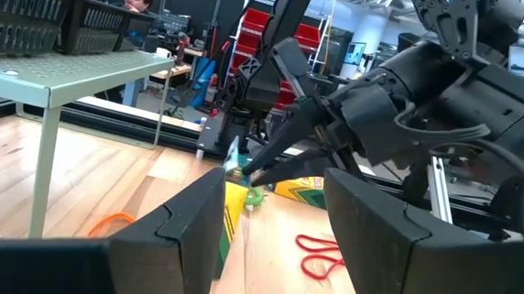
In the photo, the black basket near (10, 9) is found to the left of the gripper.
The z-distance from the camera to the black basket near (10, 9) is 19 centimeters.
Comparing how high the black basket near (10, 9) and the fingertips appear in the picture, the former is higher.
